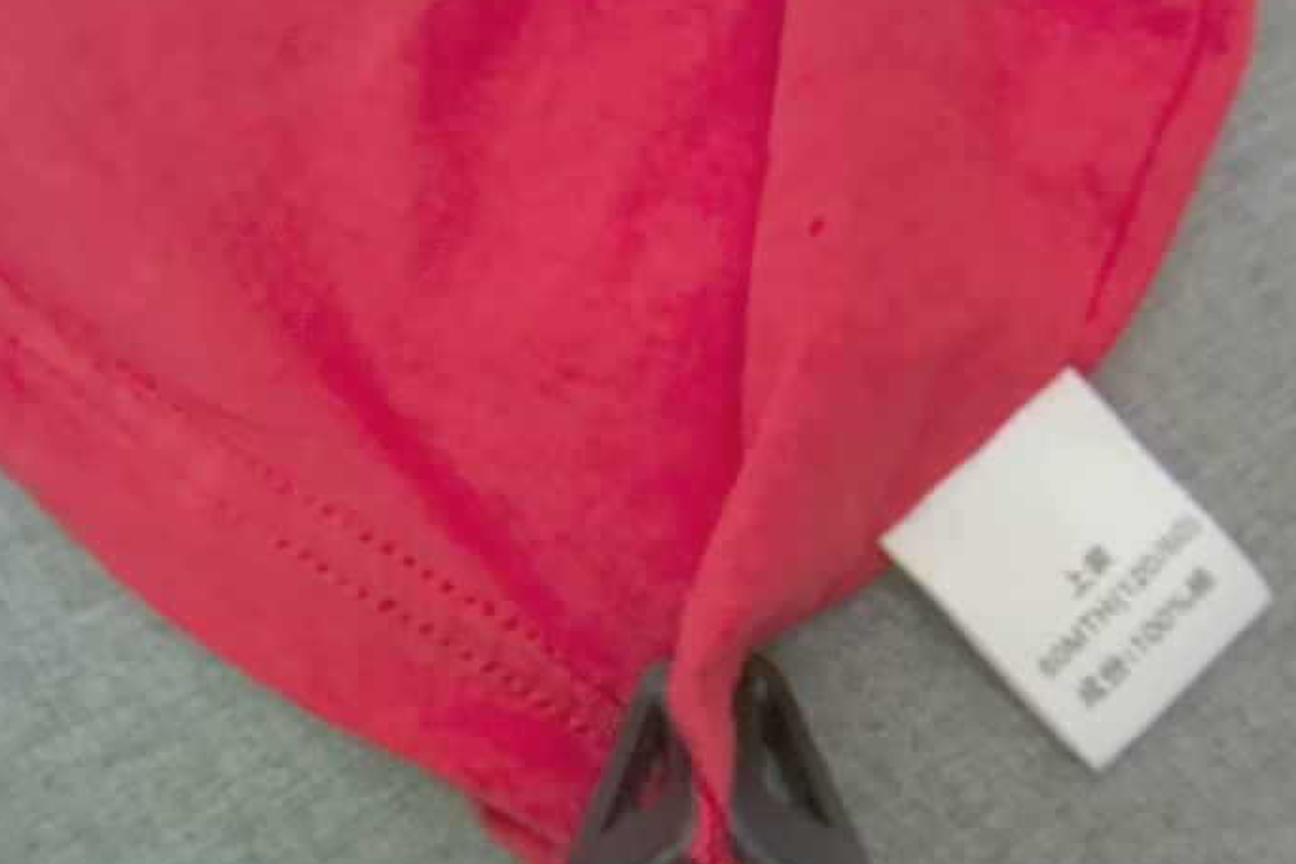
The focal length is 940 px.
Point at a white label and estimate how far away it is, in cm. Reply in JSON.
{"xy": [1099, 592], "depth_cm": 8.8}
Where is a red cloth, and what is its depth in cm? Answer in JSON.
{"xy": [476, 245], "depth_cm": 9.6}
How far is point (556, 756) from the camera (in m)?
0.084
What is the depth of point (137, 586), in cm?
8.6
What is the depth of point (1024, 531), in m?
0.090
